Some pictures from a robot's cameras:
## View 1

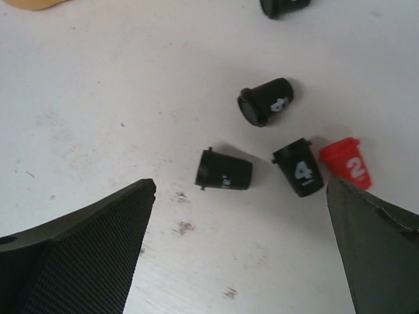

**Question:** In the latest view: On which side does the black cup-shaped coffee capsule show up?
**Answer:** Right

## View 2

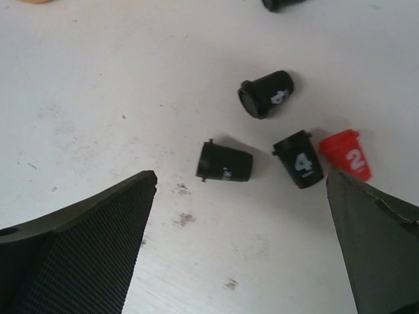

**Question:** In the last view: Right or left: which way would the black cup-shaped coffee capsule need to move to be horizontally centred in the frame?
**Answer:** Left

